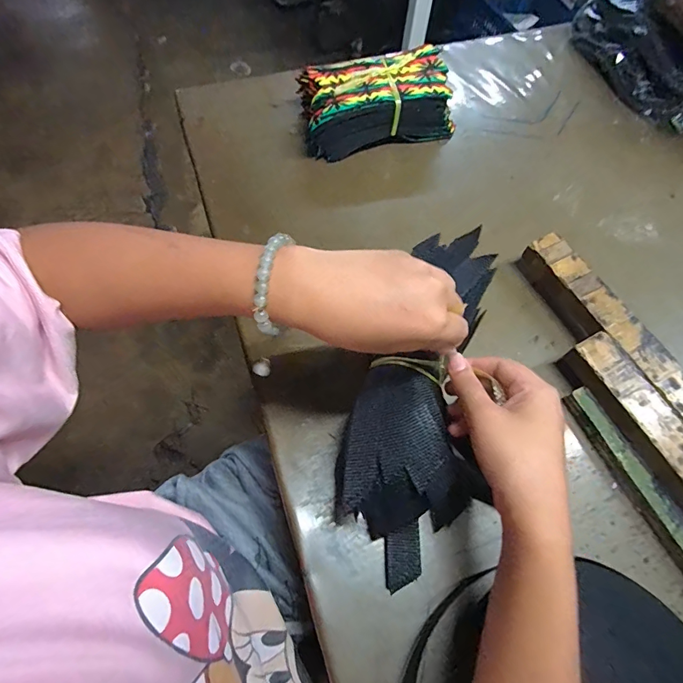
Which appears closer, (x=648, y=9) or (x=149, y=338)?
(x=648, y=9)

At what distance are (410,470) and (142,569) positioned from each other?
0.687 feet

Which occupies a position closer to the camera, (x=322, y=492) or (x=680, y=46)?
(x=322, y=492)

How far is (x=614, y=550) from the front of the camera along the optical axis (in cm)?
34.5

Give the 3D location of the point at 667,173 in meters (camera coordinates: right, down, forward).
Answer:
(0.439, -0.227, 0.561)

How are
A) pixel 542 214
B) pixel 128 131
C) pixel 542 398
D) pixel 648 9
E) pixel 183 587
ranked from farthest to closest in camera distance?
1. pixel 128 131
2. pixel 648 9
3. pixel 542 214
4. pixel 542 398
5. pixel 183 587

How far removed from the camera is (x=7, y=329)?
23.8 cm

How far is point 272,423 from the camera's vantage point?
0.38m

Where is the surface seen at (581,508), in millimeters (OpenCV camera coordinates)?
(208, 144, 359)

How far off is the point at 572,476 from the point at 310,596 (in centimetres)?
25.0

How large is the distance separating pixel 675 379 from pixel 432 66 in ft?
1.50

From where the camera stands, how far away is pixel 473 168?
554 mm

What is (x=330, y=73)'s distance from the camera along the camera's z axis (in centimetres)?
51.8

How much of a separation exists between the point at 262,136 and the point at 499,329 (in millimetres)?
389

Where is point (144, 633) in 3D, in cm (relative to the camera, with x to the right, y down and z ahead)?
(-9.7, 14.5, 20.6)

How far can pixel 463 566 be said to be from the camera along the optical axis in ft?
1.11

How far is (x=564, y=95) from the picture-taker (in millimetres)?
621

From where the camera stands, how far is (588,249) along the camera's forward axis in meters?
0.49

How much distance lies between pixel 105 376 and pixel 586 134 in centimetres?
132.2

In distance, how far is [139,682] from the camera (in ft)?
0.64

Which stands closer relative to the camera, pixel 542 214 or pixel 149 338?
pixel 542 214

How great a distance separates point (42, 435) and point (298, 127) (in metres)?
0.48

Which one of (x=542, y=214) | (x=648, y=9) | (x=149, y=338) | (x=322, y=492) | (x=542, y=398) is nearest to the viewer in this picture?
(x=542, y=398)
